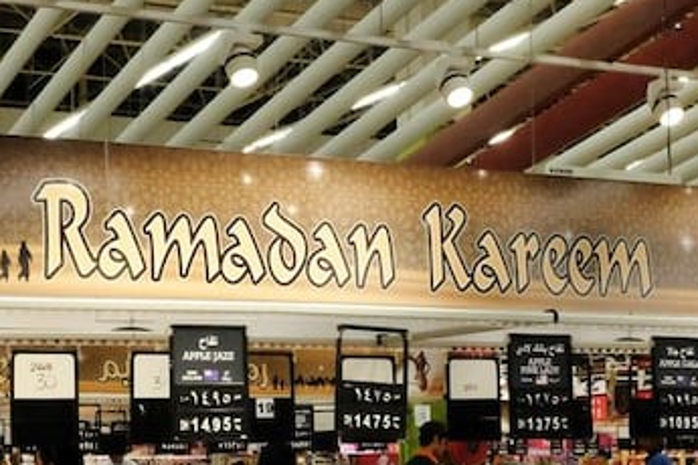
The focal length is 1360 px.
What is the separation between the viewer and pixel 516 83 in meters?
13.0

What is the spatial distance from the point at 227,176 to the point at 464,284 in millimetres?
1350

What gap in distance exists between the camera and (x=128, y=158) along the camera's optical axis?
6.21 meters

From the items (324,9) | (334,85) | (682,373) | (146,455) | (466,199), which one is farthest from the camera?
(334,85)

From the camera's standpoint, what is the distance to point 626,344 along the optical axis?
9.97 m

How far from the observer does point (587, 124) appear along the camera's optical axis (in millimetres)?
13042

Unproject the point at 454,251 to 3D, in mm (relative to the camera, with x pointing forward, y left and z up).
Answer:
(6904, -523, -99)

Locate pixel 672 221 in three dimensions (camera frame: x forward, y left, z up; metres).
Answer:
(7.62, -1.76, 0.05)

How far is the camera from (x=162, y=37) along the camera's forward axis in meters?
12.1

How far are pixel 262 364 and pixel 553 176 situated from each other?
515cm

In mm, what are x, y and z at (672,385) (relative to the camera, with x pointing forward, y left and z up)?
(8718, -2031, -967)

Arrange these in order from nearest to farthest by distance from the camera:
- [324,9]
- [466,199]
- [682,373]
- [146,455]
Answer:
[466,199]
[682,373]
[324,9]
[146,455]

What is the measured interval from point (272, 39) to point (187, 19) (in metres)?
2.85

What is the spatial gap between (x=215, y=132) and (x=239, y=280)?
12346 millimetres

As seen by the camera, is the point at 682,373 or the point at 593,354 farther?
the point at 593,354

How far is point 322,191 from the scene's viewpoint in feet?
21.7

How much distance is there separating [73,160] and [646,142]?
10.7 meters

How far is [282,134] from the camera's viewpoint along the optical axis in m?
14.9

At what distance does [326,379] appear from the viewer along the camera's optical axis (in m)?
12.5

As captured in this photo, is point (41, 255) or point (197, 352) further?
point (197, 352)

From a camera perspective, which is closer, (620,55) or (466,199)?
(466,199)

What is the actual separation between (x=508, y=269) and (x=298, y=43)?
217 inches

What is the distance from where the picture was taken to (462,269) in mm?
6916
